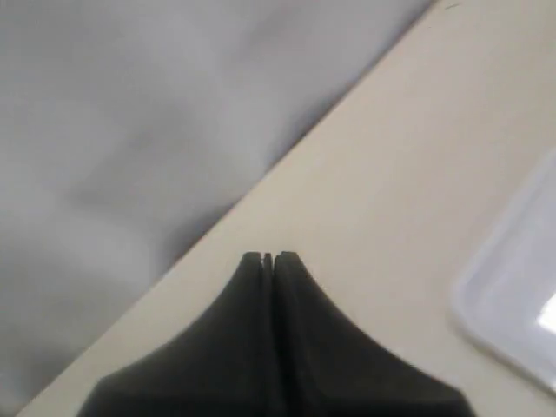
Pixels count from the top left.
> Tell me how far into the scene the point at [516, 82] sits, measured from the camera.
39.4 centimetres
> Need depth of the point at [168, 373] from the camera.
5.9 centimetres
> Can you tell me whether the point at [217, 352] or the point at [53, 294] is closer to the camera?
the point at [217, 352]
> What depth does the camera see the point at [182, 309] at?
38.4 centimetres
